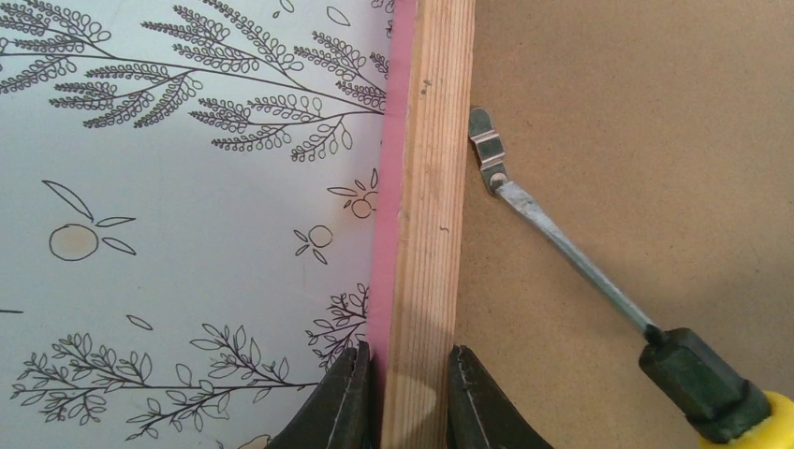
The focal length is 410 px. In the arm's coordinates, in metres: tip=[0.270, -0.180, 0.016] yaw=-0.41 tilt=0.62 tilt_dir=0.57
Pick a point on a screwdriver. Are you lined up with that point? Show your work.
Screwdriver: pixel (740, 416)
Spot straight below the gripper: (406, 369)
Error right in the image ≈ 0.052 m
Error up in the image ≈ -0.005 m
Image right, in the arm's axes = (cos(yaw), sin(yaw)) = (cos(-0.41), sin(-0.41)) = (0.917, -0.399)
Image up, in the arm's axes = (-sin(yaw), cos(yaw)) = (0.399, 0.917)
Move = error right * image right + error up * image up = 0.052 * (0.917, -0.399) + (-0.005) * (0.399, 0.917) = (0.046, -0.025) m
Target = tip + move = (0.270, -0.180) + (0.046, -0.025) = (0.316, -0.205) m
Length of the move = sqrt(0.046^2 + (-0.025)^2) = 0.052 m
Lined up (within 0.02 m)? 0.052 >= 0.02, so no
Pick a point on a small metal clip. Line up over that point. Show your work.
Small metal clip: pixel (483, 136)
Spot straight below the gripper: (406, 369)
Error right in the image ≈ 0.023 m
Error up in the image ≈ 0.058 m
Image right, in the arm's axes = (cos(yaw), sin(yaw)) = (cos(-0.41), sin(-0.41)) = (0.917, -0.399)
Image up, in the arm's axes = (-sin(yaw), cos(yaw)) = (0.399, 0.917)
Move = error right * image right + error up * image up = 0.023 * (0.917, -0.399) + 0.058 * (0.399, 0.917) = (0.044, 0.044) m
Target = tip + move = (0.270, -0.180) + (0.044, 0.044) = (0.314, -0.136) m
Length of the move = sqrt(0.044^2 + 0.044^2) = 0.062 m
Lined up before the move (within 0.02 m)? 0.062 >= 0.02, so no
